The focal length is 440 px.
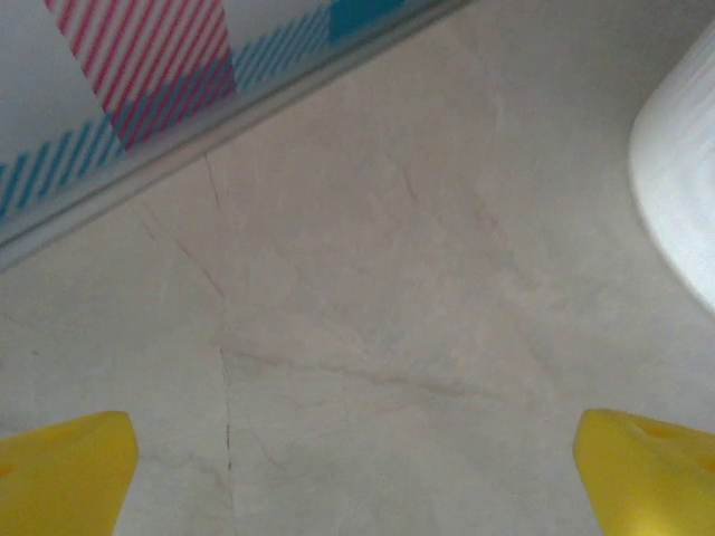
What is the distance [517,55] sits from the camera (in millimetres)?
287

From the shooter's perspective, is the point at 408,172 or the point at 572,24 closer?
the point at 408,172

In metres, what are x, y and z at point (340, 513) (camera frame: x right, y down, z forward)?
(-0.004, 0.093, 0.166)

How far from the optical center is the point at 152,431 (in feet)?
0.563

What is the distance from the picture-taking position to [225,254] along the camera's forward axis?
20.6cm

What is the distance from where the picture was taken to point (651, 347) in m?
0.209

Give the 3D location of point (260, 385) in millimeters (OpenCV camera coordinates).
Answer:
(-38, 49, 183)

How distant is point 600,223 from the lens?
236 millimetres

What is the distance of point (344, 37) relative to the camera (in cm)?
32.4

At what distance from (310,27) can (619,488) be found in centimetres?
32.3

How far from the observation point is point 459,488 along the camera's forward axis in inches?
6.86

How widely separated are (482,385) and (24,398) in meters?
0.188

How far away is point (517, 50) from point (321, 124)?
0.150 metres

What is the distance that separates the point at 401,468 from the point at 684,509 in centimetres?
12.2

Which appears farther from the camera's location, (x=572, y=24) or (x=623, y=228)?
(x=572, y=24)

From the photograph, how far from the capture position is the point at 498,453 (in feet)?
0.595

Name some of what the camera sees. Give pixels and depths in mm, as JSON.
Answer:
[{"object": "metal rail", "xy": [169, 156], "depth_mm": 244}]

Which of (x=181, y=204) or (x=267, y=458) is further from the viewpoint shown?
(x=181, y=204)
